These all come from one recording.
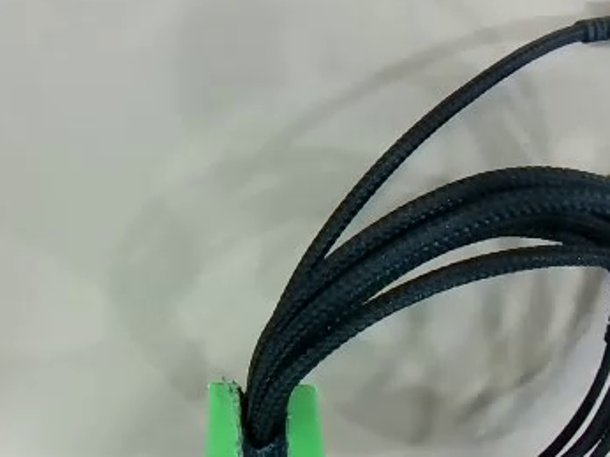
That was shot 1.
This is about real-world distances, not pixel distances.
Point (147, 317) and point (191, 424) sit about four centimetres from each other.
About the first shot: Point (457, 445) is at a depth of twenty-one centimetres.
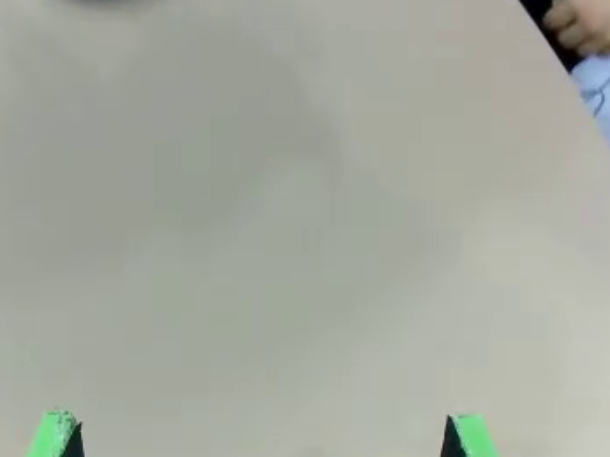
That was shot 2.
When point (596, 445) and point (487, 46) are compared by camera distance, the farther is point (487, 46).
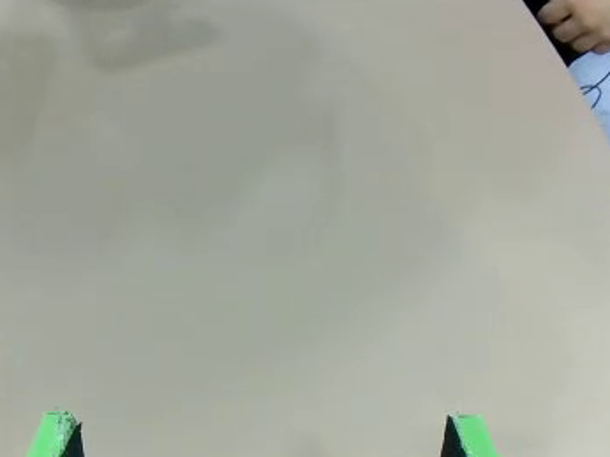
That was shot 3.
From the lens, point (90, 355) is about thirty-five centimetres away.
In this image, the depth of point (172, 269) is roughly thirty-seven centimetres.
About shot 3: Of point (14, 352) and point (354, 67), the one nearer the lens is point (14, 352).
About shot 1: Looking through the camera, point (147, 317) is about eighteen centimetres away.
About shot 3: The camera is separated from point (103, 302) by thirty-six centimetres.
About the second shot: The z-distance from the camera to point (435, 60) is forty-seven centimetres.
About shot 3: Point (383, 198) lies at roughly forty-two centimetres from the camera.
